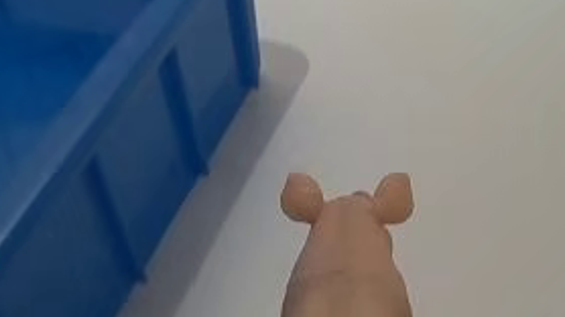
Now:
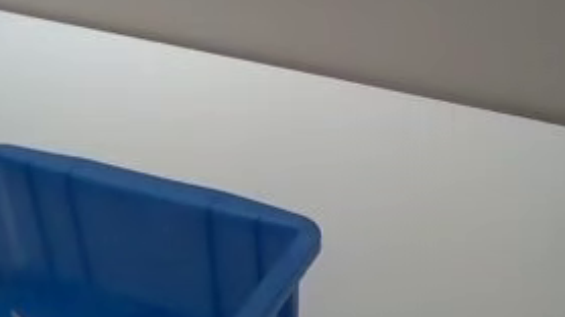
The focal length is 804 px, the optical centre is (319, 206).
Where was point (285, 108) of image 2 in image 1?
out of view
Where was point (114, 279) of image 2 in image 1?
[31, 5]
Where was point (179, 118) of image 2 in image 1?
out of view
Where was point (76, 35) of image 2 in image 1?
out of view
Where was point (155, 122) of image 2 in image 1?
out of view
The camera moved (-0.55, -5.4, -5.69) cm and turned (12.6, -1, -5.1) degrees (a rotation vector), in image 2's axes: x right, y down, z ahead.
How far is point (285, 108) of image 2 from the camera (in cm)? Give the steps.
In image 1: out of view, so can't triangulate
Depth ≈ 56.5 cm
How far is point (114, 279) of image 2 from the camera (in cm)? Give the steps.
In image 1: (31, 5)
Lens distortion: small
Without the rotation = (31, 5) rotated by (-12.6, 1, 5.1) degrees = (66, 163)
Parallax in y = 163 - 279 = -116 px
Pixels from centre = 163 - 206 = -43 px
Depth = (focal length · move down - pixels from centre · move ahead) / parallax = (804 · (-5.4) - (-43) · (-5.69)) / (-116) = (-4341.6 - 244.67) / (-116) = -4586.27 / (-116) = 39.5 cm
